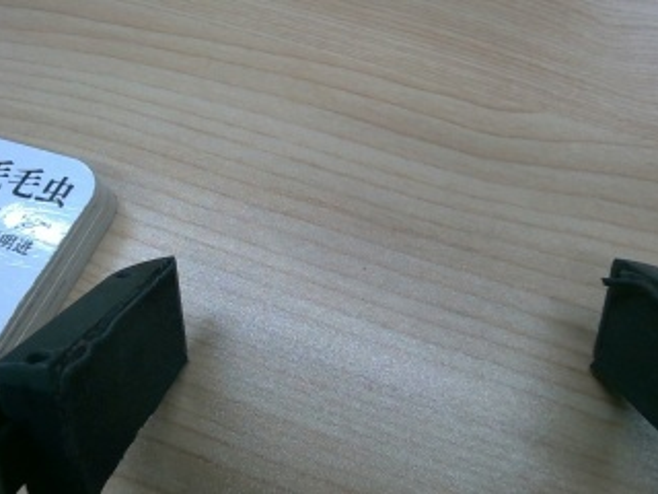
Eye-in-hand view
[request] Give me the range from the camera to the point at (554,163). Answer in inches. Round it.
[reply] 5 in
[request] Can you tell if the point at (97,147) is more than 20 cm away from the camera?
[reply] no
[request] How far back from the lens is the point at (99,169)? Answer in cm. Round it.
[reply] 12 cm
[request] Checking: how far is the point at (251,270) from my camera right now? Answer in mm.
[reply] 106 mm
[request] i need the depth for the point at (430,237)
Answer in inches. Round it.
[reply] 4 in
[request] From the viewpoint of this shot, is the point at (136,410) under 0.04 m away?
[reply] no
